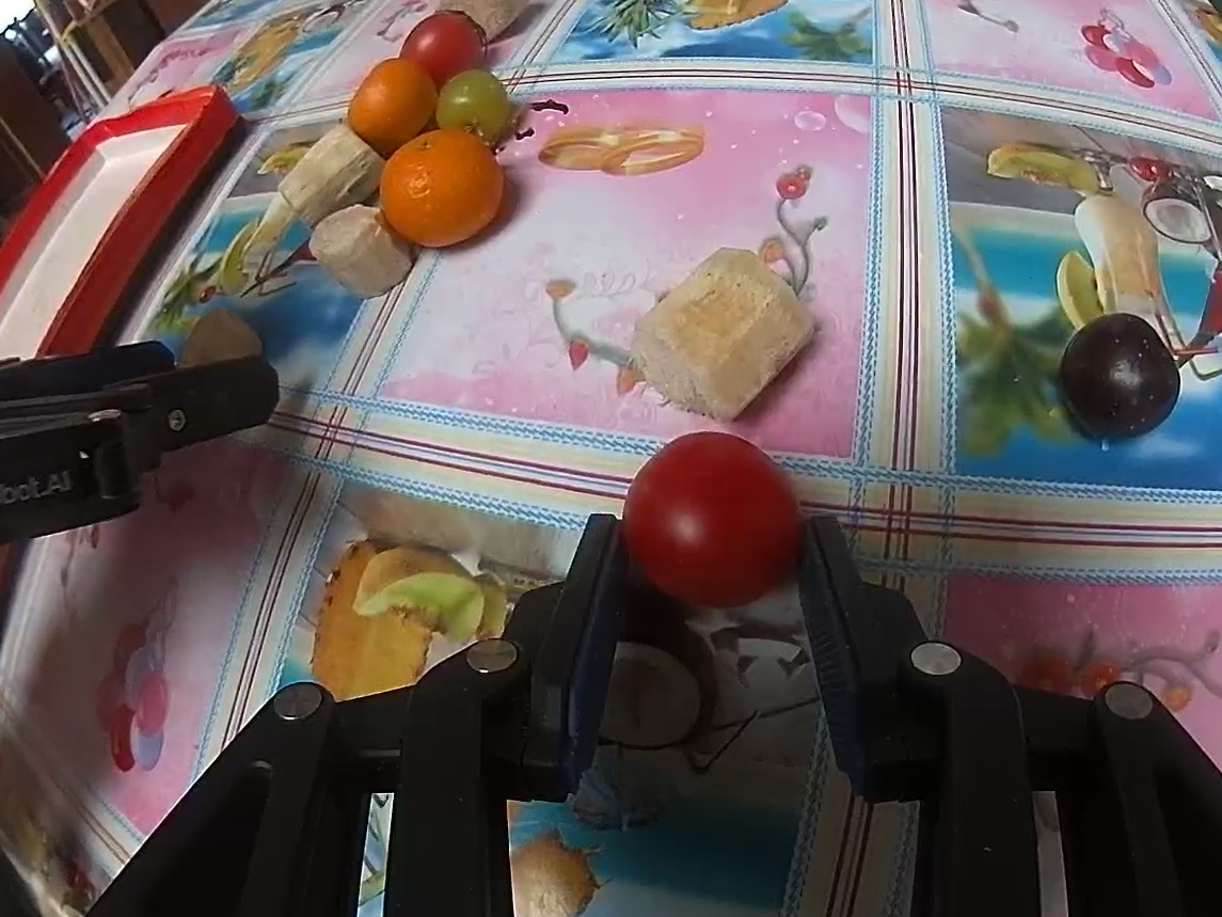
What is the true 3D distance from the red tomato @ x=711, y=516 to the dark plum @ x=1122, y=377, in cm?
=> 8.8 centimetres
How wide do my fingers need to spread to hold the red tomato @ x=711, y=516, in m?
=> 0.029 metres
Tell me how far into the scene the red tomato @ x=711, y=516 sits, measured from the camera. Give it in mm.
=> 103 millimetres
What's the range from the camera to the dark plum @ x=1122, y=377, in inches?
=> 4.5 inches
